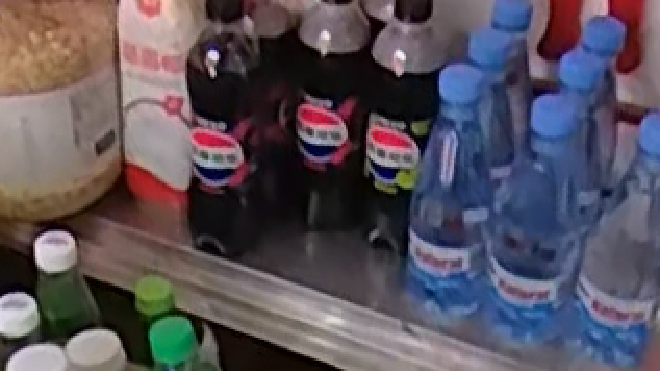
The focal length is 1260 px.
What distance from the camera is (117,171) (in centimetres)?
112.8

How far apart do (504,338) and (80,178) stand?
1.281 feet

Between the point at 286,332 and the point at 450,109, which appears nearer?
the point at 450,109

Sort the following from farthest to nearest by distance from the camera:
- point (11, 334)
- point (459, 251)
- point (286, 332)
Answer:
point (286, 332), point (459, 251), point (11, 334)

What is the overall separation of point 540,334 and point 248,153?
0.911ft

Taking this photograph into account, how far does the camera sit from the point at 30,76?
1028mm

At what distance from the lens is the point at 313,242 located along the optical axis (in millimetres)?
1125

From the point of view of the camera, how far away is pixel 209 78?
101.1cm

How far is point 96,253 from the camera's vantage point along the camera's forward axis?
1168 millimetres

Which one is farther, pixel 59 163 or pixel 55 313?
pixel 59 163

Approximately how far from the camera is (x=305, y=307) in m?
1.09

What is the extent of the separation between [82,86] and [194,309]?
8.71 inches

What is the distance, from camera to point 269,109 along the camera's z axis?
1.06 meters

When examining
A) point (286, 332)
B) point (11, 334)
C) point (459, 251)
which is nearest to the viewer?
point (11, 334)

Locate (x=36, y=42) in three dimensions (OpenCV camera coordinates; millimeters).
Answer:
(-242, -117, 1025)

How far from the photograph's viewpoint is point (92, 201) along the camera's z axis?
3.716 ft

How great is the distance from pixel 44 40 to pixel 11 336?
0.870ft

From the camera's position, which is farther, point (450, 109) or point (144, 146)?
point (144, 146)

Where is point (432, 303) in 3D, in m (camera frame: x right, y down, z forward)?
(0.085, 0.098, 1.055)

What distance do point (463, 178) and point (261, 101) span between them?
0.18 meters

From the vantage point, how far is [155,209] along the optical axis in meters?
1.15

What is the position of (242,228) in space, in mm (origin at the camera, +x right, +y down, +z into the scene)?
(-78, 38, 1120)

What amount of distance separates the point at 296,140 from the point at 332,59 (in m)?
0.09
